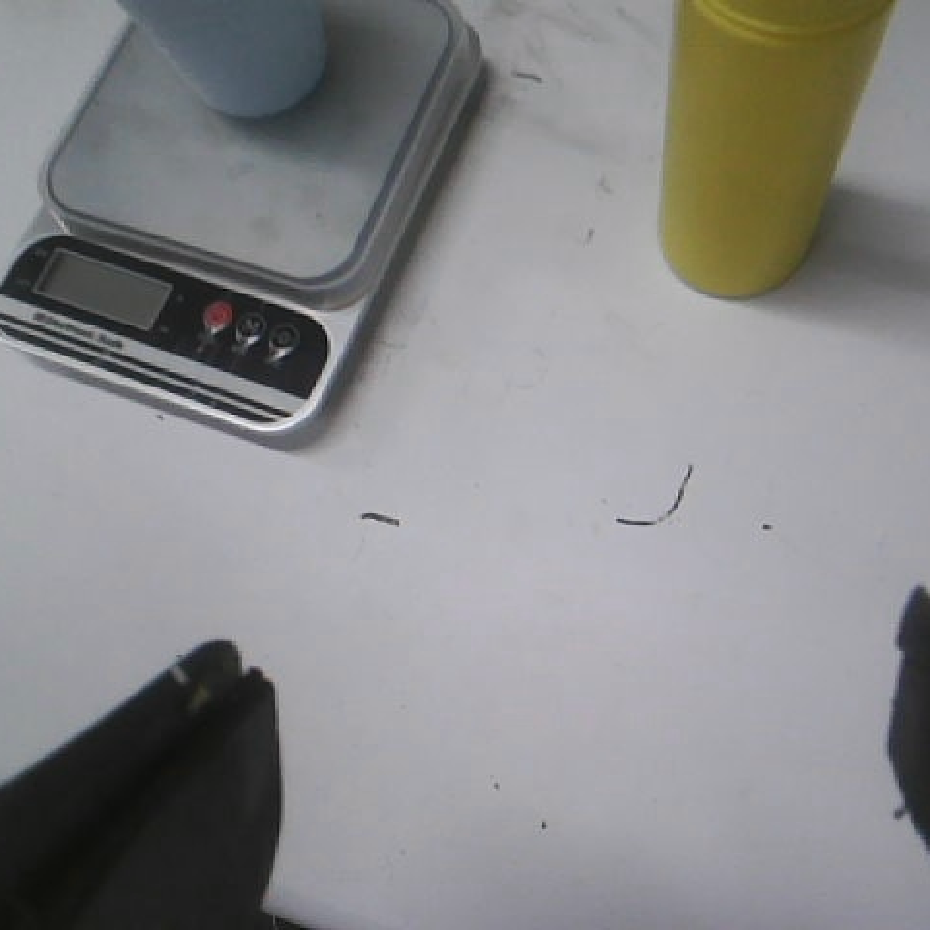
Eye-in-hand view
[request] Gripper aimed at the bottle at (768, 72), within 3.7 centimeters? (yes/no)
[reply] No
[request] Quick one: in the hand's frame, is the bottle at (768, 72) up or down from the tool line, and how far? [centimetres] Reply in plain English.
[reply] In the gripper's frame, the vertical correction needed to align with the bottle at (768, 72) is 7 centimeters up.
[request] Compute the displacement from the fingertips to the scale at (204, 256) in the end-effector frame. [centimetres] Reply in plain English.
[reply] Relative to the gripper's fingertips, the scale is positioned 14 centimeters left, 1 centimeter up and 27 centimeters forward.
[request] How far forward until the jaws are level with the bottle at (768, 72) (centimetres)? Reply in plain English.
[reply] In the pointing direction, the distance still to close between the jaws and the bottle at (768, 72) is 19 centimeters.
